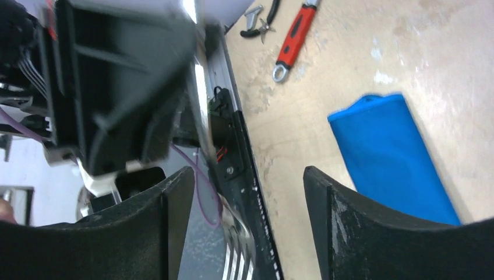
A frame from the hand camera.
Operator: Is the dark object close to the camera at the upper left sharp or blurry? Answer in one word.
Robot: Blurry
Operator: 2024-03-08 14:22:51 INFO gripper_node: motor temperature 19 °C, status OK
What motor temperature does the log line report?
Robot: 19 °C
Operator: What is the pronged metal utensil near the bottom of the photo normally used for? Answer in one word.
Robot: Eating
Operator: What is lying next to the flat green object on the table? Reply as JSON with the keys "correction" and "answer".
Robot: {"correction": "The flat object on the table is blue, not green.", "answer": "A tool with a red handle lies on the table beyond it."}
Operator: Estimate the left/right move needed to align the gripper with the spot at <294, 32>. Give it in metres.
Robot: Right: 0.074 m
